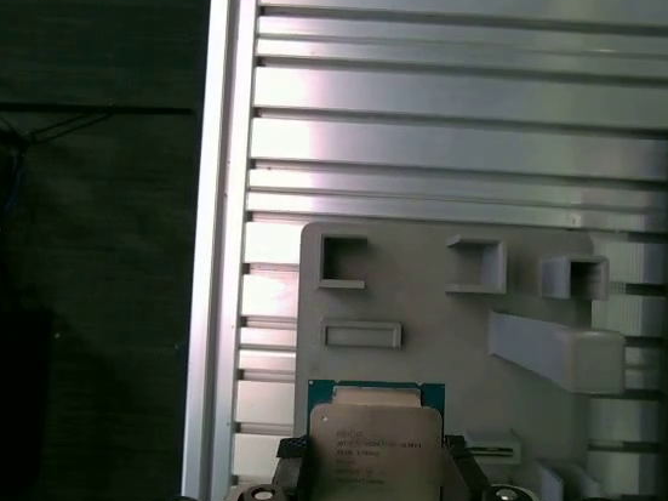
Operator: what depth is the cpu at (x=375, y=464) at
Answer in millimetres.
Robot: 149
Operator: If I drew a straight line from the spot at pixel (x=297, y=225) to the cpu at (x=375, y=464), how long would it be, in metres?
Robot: 0.238
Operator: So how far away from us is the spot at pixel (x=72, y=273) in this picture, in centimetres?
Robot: 121.2
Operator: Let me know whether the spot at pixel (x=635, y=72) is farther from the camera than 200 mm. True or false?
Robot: True.
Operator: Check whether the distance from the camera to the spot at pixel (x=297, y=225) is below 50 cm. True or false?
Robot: True.
